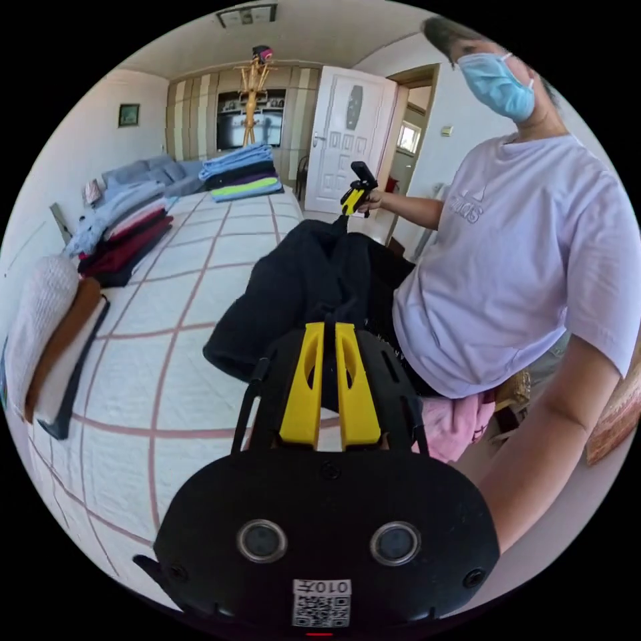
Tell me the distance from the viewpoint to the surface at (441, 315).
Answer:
About 0.358 m.
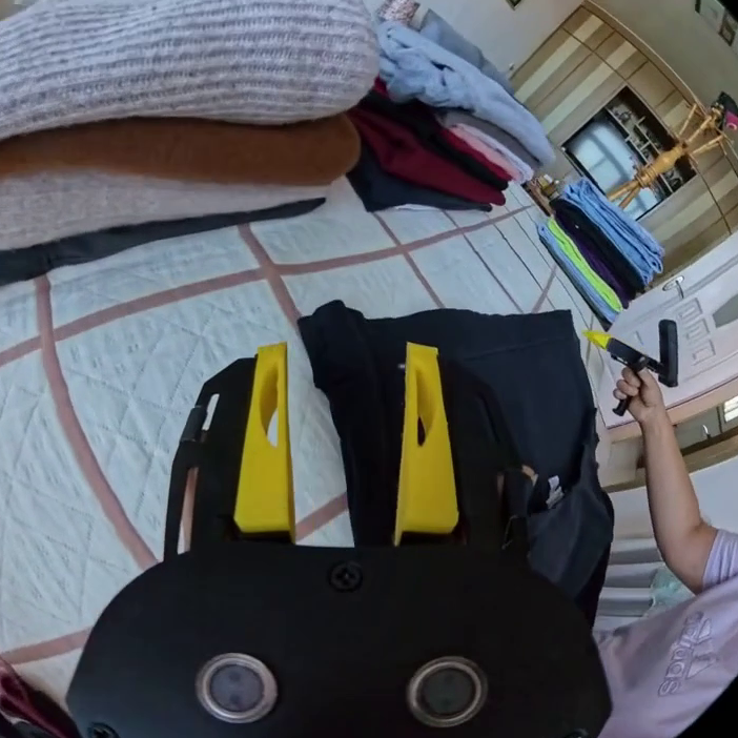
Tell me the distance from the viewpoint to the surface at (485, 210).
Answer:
About 0.598 m.
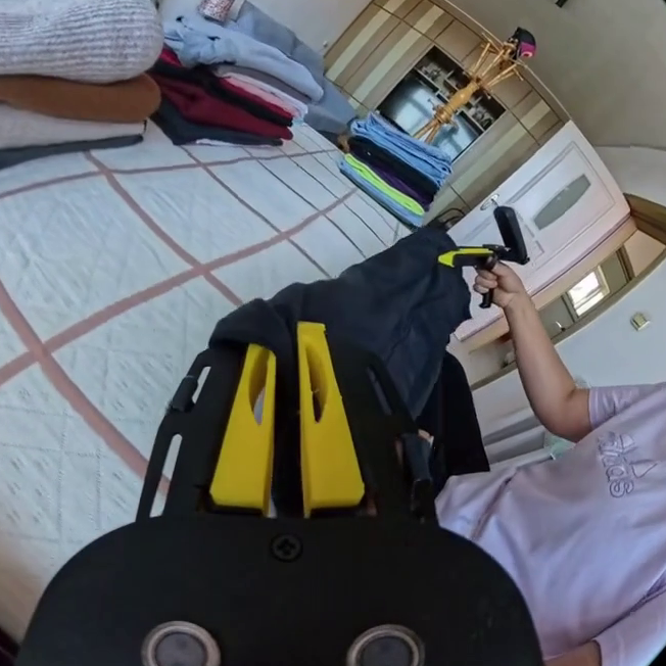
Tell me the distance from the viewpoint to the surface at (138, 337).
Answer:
About 0.236 m.
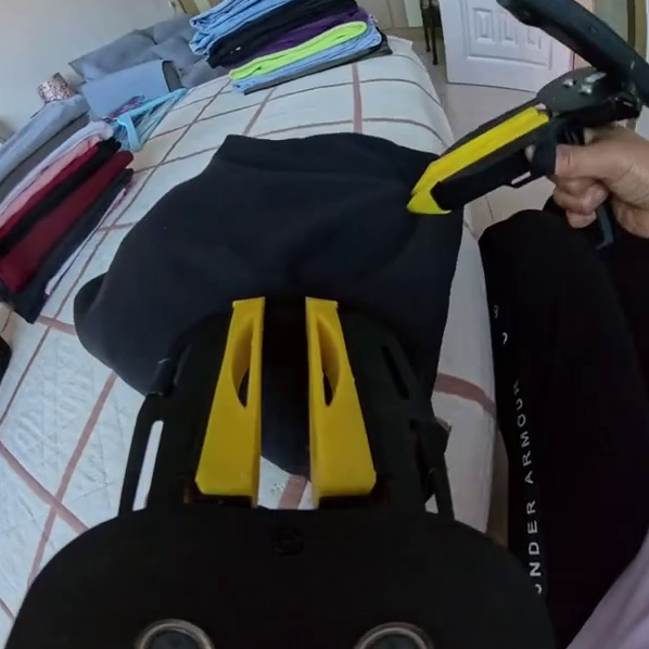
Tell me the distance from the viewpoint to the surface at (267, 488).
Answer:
About 0.201 m.
